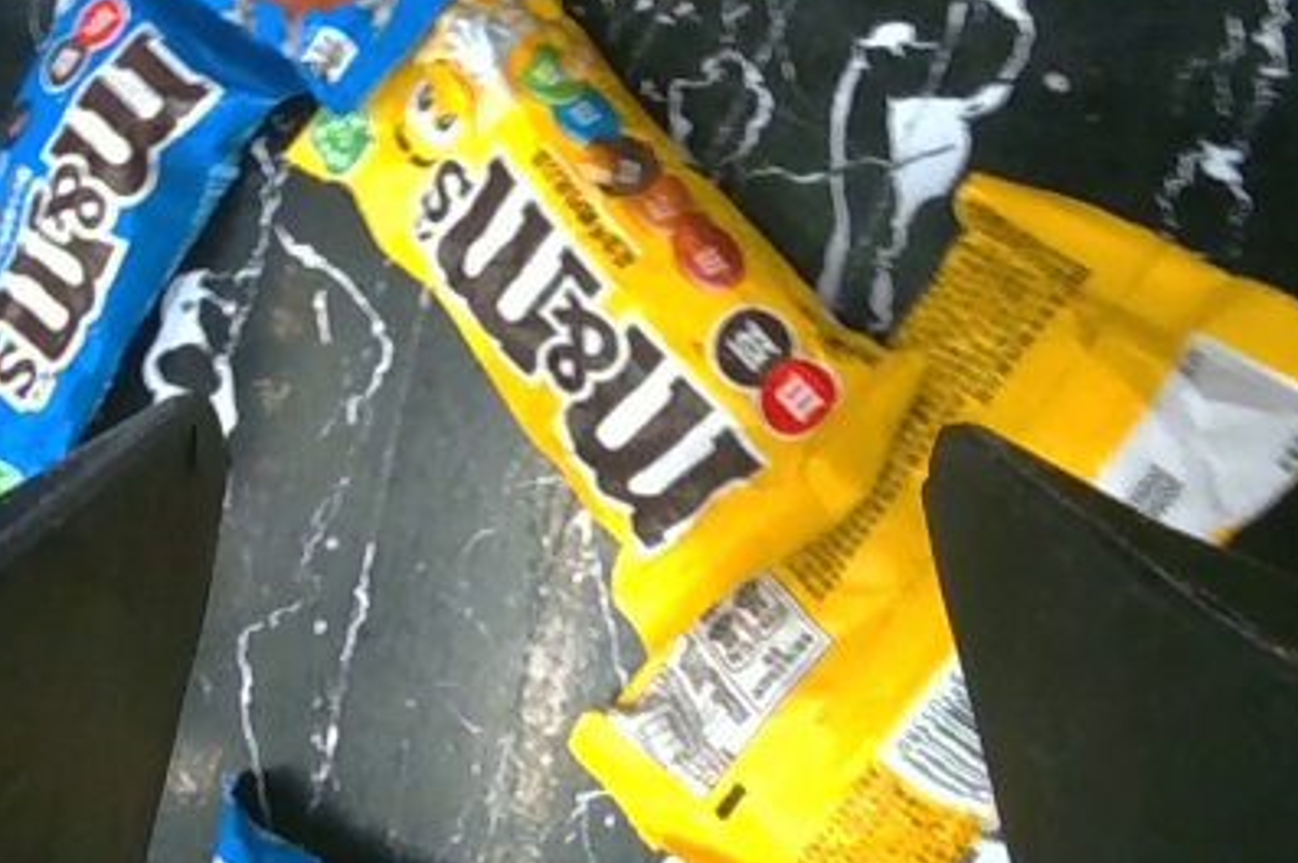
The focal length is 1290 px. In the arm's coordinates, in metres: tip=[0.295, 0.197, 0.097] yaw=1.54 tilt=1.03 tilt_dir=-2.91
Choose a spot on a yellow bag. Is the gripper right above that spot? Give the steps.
Yellow bag: pixel (639, 325)
Spot straight below the gripper: (714, 438)
Error right in the image ≈ -0.012 m
Error up in the image ≈ 0.019 m
Image right, in the arm's axes = (cos(yaw), sin(yaw)) = (cos(1.54), sin(1.54)) = (0.031, 1.000)
Image up, in the arm's axes = (-sin(yaw), cos(yaw)) = (-1.000, 0.031)
Move = error right · image right + error up · image up = -0.012 · (0.031, 1.000) + 0.019 · (-1.000, 0.031) = (-0.019, -0.011) m
New position = tip + move = (0.295, 0.197) + (-0.019, -0.011) = (0.276, 0.186) m
Length of the move = √((-0.019)² + (-0.011)²) = 0.022 m
Lined up (within 0.02 m)? 0.022 ≥ 0.02, so no
